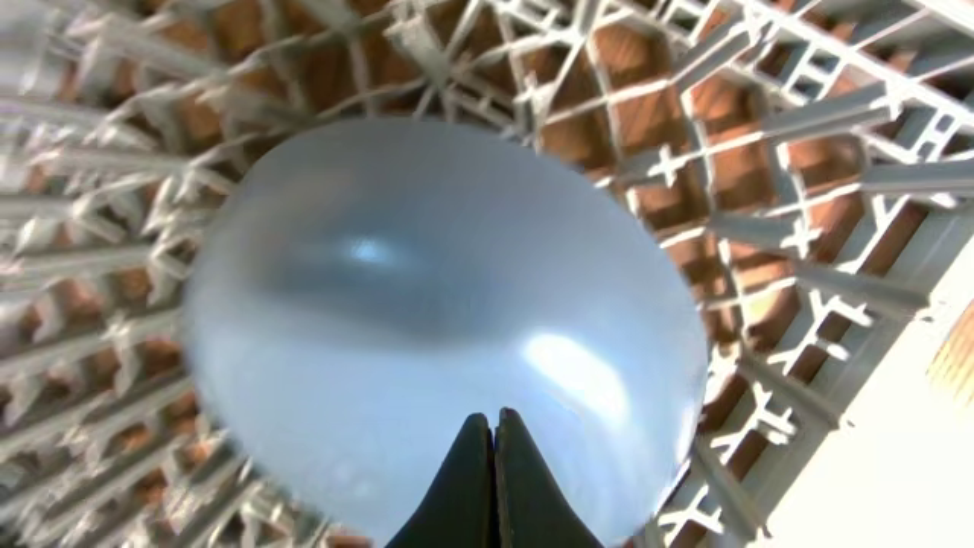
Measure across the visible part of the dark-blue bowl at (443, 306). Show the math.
True span ≈ 17.8 cm
Opposite edges: (184, 333), (703, 333)
Apparent span = 703 - 184 = 519 px
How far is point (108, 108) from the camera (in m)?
0.28
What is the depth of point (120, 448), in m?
0.29
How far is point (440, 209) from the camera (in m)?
0.14
